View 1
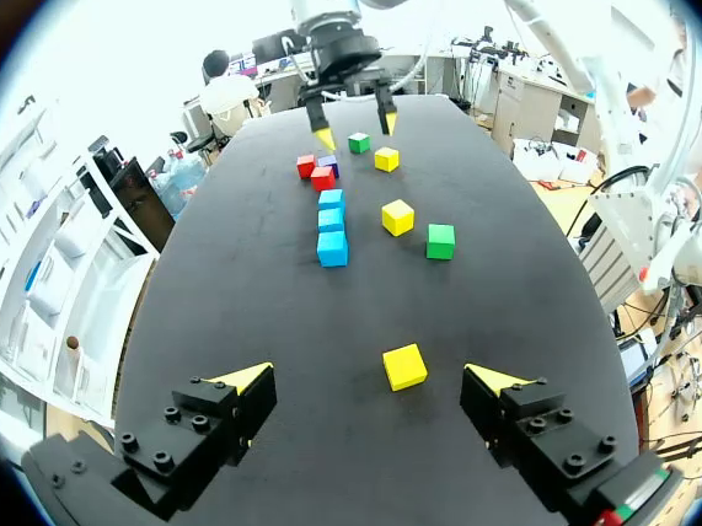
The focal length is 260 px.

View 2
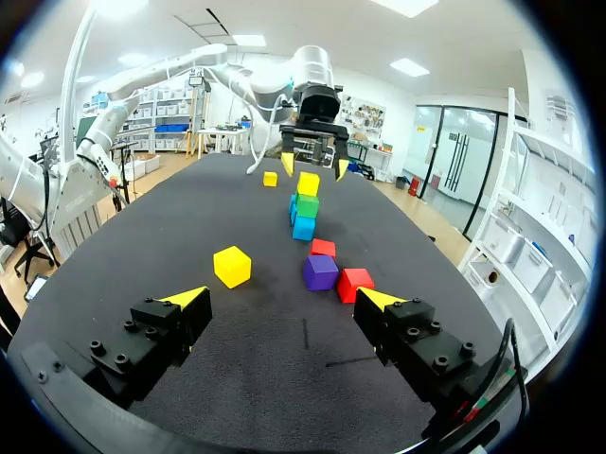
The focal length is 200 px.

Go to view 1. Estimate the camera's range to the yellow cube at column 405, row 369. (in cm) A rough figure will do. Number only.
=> 20
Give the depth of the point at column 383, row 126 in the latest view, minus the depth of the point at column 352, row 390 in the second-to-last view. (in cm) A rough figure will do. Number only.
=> 401
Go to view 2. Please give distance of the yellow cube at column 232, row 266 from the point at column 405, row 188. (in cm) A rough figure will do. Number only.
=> 524
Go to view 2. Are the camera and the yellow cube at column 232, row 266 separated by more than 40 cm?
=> no
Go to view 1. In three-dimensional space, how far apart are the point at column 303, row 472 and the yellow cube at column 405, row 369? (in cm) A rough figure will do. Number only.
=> 14
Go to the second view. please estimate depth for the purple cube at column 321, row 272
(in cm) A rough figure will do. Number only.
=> 21
